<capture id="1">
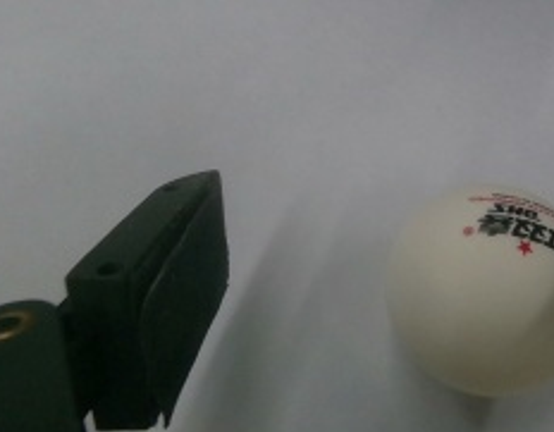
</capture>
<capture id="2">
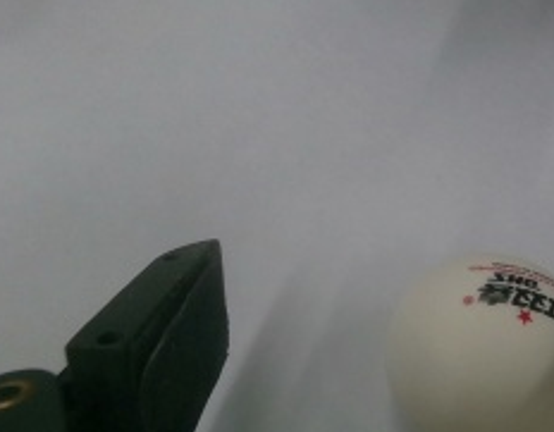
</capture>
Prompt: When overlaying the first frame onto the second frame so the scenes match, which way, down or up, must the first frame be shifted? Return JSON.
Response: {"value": "down"}

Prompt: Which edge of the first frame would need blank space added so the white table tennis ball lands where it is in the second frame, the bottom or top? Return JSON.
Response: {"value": "top"}

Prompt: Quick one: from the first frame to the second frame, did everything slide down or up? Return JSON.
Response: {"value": "down"}

